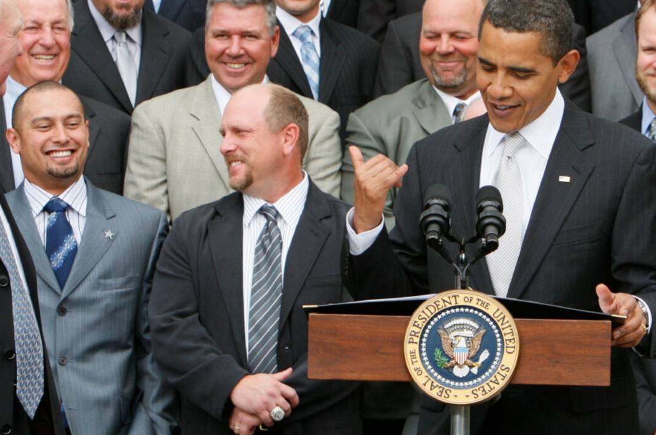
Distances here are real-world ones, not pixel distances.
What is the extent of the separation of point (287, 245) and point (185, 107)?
6.26 feet

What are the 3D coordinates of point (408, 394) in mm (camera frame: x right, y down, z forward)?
(373, 821, 11156)

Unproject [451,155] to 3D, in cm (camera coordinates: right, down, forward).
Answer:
(43, -22, 837)

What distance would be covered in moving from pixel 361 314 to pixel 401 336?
0.18 m

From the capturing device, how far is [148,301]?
1110 cm

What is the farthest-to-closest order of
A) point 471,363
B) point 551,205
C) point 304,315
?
point 304,315, point 551,205, point 471,363

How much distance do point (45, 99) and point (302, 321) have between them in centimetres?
212

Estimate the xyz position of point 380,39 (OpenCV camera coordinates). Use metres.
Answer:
(0.33, -1.13, 15.23)

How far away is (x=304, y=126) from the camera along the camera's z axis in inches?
446

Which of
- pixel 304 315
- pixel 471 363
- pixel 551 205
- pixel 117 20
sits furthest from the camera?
pixel 117 20

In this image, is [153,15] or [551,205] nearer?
[551,205]

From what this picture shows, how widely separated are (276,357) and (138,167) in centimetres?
204

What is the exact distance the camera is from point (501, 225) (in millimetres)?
6689

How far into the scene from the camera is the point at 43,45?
12.7 metres

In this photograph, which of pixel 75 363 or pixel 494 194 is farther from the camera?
pixel 75 363

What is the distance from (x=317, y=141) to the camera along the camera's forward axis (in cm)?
1213

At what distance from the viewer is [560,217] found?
7.81 meters

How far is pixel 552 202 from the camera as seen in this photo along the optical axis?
310 inches

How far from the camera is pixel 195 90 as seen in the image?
41.0 ft

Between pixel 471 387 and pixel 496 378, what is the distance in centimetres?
8

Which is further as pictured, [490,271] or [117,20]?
[117,20]

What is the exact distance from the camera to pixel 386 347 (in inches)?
268

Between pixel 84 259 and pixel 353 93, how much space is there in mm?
3119
